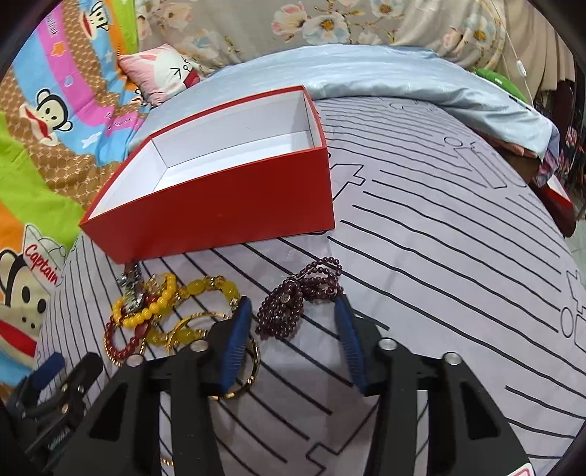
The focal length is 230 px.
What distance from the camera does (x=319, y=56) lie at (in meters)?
0.685

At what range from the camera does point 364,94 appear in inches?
13.27

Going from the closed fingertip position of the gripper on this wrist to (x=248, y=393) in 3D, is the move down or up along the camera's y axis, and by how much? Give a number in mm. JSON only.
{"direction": "down", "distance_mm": 45}

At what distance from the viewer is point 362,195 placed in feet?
0.588

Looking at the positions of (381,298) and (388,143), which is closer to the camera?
(381,298)

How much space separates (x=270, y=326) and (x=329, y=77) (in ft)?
1.537

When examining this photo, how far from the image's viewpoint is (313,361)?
0.112 metres

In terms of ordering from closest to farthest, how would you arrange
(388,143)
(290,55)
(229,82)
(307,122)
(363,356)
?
(363,356)
(388,143)
(307,122)
(229,82)
(290,55)

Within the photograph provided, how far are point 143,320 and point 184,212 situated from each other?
3.19 inches

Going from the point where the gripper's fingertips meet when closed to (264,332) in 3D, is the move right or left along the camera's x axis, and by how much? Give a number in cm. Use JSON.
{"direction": "left", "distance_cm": 1.8}

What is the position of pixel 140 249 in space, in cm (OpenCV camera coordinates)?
(-13.8, 0.2, 17.1)

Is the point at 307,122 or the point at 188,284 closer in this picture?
the point at 188,284

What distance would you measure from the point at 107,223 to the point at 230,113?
198 millimetres

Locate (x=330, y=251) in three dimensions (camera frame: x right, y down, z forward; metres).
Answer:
(0.025, 0.003, 0.153)

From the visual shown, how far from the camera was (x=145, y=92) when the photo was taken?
2.060ft

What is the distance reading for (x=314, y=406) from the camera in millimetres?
96

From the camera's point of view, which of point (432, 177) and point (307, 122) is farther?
point (307, 122)

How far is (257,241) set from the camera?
0.171 metres

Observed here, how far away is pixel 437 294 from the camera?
11.7 cm

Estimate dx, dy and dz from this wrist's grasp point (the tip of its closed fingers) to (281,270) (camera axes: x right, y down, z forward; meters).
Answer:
(-0.009, -0.021, 0.022)

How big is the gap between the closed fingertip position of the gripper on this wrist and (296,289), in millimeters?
12

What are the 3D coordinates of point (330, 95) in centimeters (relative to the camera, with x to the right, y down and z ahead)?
(6.7, -27.6, 34.4)

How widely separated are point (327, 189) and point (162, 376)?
0.128 meters

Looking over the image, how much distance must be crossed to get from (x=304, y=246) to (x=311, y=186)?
46 millimetres

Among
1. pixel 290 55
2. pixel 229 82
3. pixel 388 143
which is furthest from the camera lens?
pixel 290 55

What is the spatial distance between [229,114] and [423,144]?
0.240 meters

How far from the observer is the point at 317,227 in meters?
0.161
